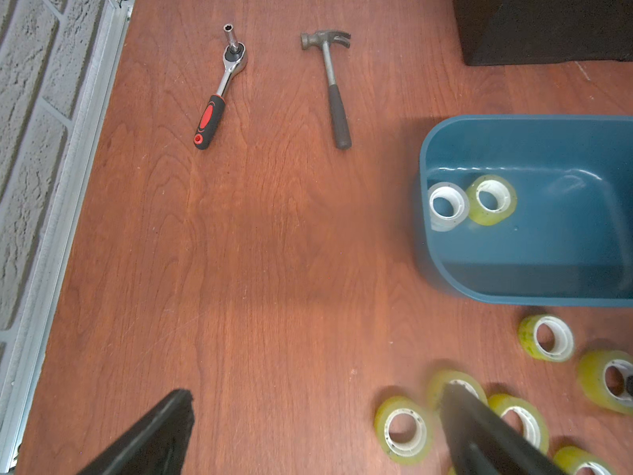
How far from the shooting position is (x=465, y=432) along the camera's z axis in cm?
7.8

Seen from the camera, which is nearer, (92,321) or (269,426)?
(269,426)

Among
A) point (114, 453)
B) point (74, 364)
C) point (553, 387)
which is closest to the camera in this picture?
point (114, 453)

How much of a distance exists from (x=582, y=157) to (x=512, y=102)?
10.4 centimetres

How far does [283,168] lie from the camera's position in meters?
0.32

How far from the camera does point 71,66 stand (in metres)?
0.40

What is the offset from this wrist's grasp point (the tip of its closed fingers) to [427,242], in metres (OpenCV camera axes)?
(0.092, -0.049, 0.130)

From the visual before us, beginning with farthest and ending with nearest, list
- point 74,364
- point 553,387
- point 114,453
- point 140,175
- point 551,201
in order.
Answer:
point 140,175 > point 551,201 > point 74,364 > point 553,387 > point 114,453

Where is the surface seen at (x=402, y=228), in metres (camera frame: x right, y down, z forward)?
(0.096, -0.009, 0.295)

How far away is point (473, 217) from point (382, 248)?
104 mm

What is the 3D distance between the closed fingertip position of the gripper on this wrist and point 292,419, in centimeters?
18.9

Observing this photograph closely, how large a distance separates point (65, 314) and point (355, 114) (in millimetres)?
393

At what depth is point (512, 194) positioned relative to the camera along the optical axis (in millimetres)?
279

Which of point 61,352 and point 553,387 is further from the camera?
point 61,352

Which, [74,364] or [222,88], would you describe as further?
[222,88]

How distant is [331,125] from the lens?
0.34 metres

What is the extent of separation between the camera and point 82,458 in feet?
0.81

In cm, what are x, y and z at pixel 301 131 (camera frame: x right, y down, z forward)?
(-1.8, -12.3, 33.6)

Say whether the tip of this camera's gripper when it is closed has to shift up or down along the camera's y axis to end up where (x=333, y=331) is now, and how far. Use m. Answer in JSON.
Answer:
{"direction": "down", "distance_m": 0.037}

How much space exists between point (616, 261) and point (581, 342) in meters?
0.09

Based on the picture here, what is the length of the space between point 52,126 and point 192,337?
0.34m

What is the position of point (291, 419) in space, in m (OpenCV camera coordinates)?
(-0.023, 0.161, 0.248)

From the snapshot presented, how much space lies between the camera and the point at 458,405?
3.25 inches

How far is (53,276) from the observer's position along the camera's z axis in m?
0.33

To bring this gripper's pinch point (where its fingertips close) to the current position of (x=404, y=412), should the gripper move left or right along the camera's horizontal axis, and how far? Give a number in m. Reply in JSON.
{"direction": "right", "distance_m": 0.077}

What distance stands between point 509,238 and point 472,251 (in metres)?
0.04

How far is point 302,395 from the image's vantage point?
0.830 ft
